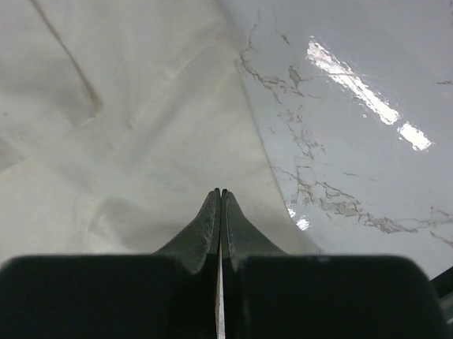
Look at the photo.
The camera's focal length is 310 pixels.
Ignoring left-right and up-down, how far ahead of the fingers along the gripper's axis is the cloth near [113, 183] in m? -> 0.054m
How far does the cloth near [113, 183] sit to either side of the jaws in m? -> left by 0.082m
